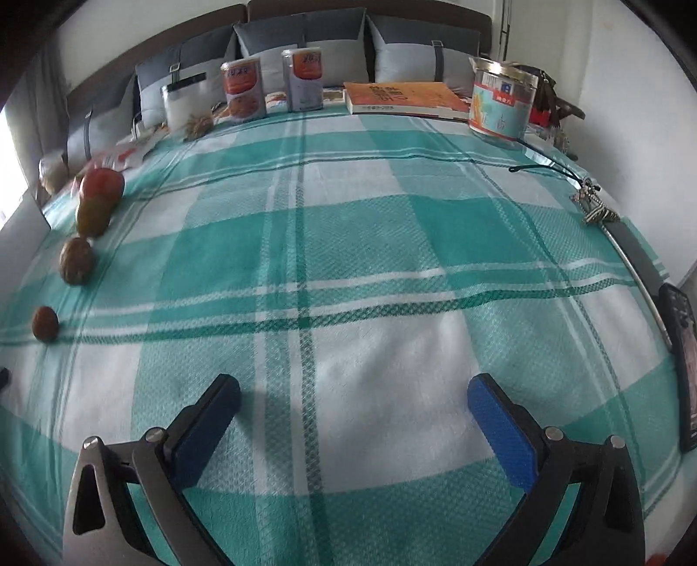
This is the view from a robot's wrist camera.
**Question:** How much more depth does point [386, 197] have than point [260, 445] in centimetres? Answer in a sentence.
**Answer:** The front-to-back separation from point [260, 445] back to point [386, 197] is 9.8 cm.

**Question:** Identify whichever of point [386, 235] and the orange book at [404, 99] lies farther from the camera. Answer in a sentence.
**Answer:** Of point [386, 235] and the orange book at [404, 99], the more distant from the viewpoint is the orange book at [404, 99].

**Question:** dist the orange book at [404, 99] to point [497, 398] in centimetres? Answer in a sentence.
**Answer:** distance from the orange book at [404, 99] to point [497, 398] is roughly 45.1 cm

**Question:** In this picture, how far from the camera is point [324, 209] in centimetres? Answer in a sentence.
**Answer:** The distance between the lens and point [324, 209] is 18.3 cm.

**Question:** Tell me: point [387, 201] or point [466, 153], which is nearer the camera? Answer in a sentence.
**Answer:** Comparing point [387, 201] and point [466, 153], the smaller distance from the camera belongs to point [387, 201].

**Question:** If you measured straight from point [387, 201] to point [260, 445] with a ruler, what would you get in centimetres? Answer in a sentence.
**Answer:** A straight line from point [387, 201] to point [260, 445] would be 17.4 cm long.

**Question:** How much distance separates the camera from point [497, 398] in centimetres? Answer in a sentence.
**Answer:** Point [497, 398] is at a depth of 8.2 cm.

